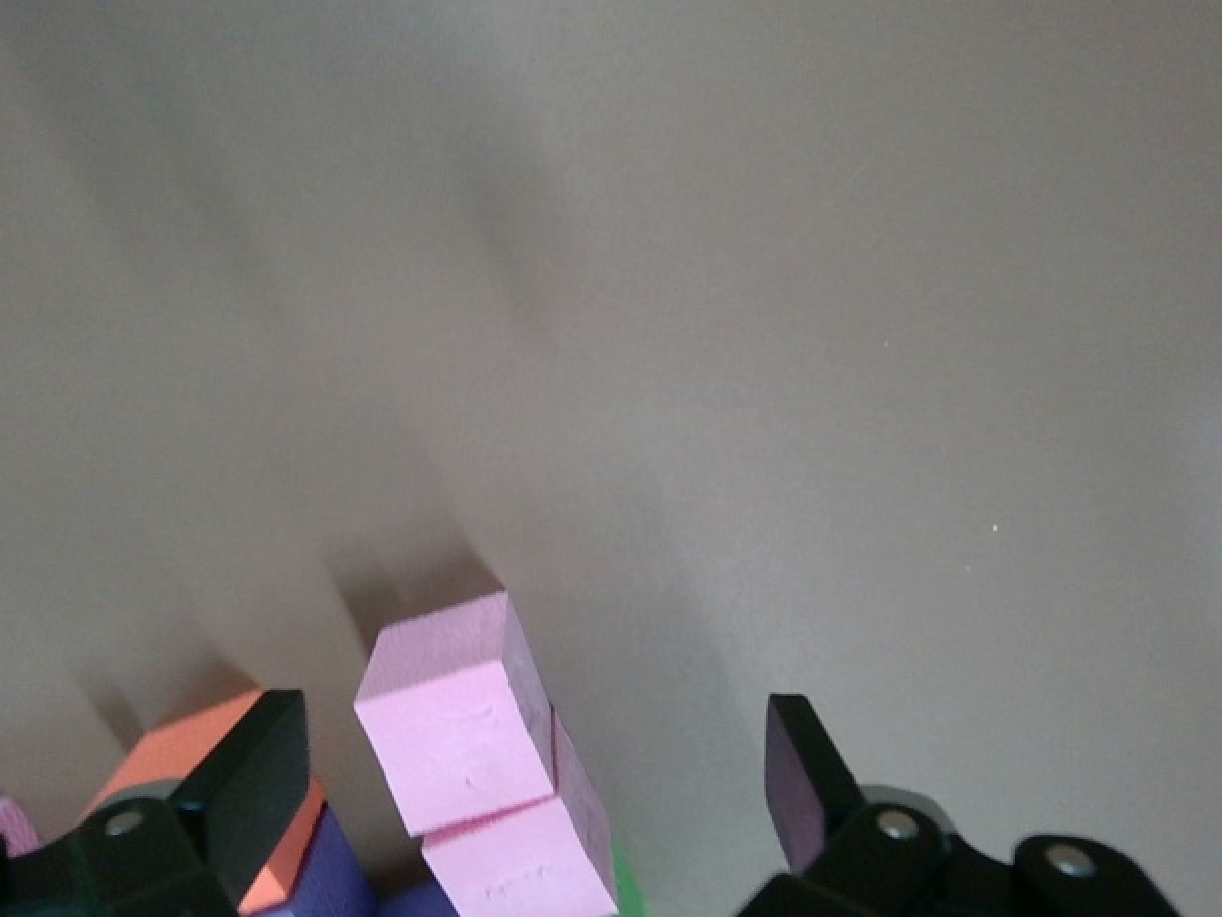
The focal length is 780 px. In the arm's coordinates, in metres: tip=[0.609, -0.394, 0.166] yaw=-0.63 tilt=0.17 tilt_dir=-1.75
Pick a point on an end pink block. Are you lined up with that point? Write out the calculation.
End pink block: at (455, 712)
Spot straight below the gripper: (530, 494)
Gap right in the picture: about -0.030 m
Gap up in the picture: about -0.065 m
Picture right, in the arm's axes = (cos(yaw), sin(yaw)) = (cos(-0.63), sin(-0.63)) = (0.808, -0.589)
Picture up, in the arm's axes = (-sin(yaw), cos(yaw)) = (0.589, 0.808)
Move = gap right * picture right + gap up * picture up = -0.030 * (0.808, -0.589) + (-0.065) * (0.589, 0.808) = (-0.063, -0.035) m
Target = tip + move = (0.609, -0.394) + (-0.063, -0.035) = (0.546, -0.429) m
Length of the move = sqrt((-0.063)^2 + (-0.035)^2) = 0.072 m
Lined up (within 0.02 m)? 0.072 >= 0.02, so no
